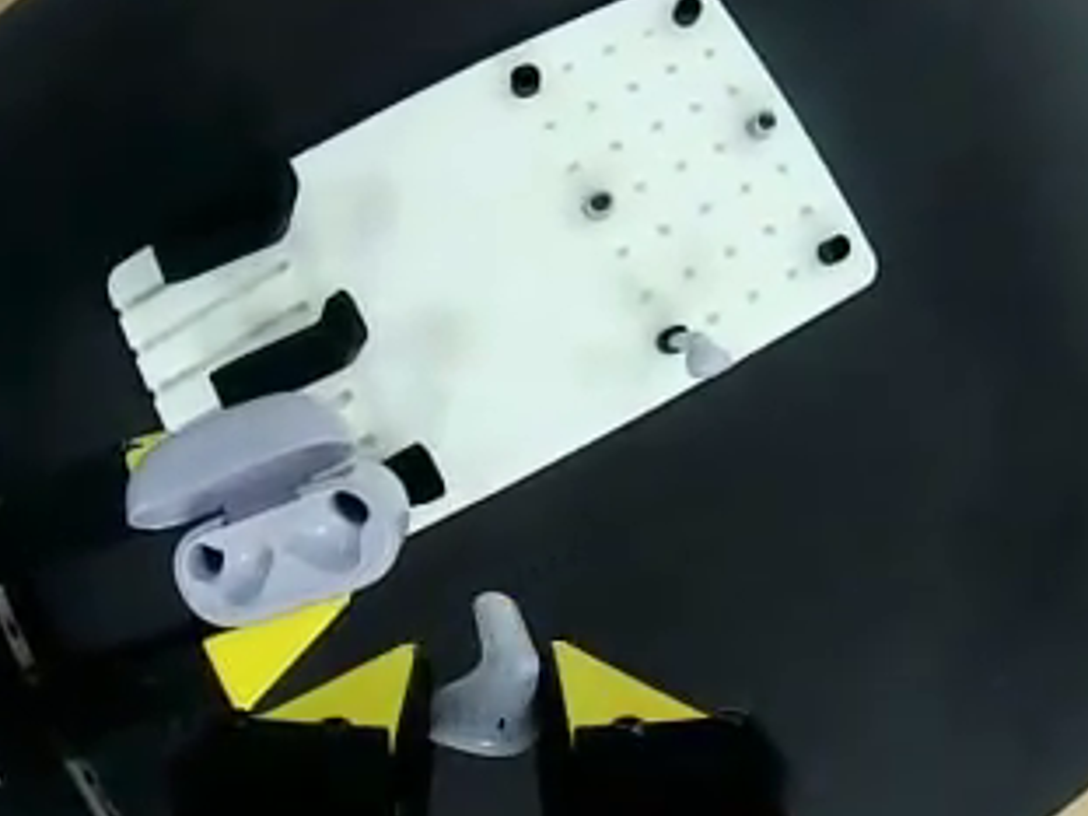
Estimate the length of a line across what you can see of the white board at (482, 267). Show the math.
True size ≈ 15.8 cm
Endpoints: (400, 103), (574, 451)
Size in the image = sqrt((574 - 400)^2 + (451 - 103)^2) = 389 px
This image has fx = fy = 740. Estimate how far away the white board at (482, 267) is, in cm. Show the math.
Distance = focal length * true size / size in the image = 740 * 15.8 / 389 = 30.1 cm
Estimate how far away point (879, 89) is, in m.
0.29
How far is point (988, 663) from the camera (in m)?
0.28
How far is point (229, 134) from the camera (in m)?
0.30
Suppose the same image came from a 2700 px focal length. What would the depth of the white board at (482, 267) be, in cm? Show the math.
Distance = focal length * true size / size in the image = 2700 * 15.8 / 389 = 109.7 cm
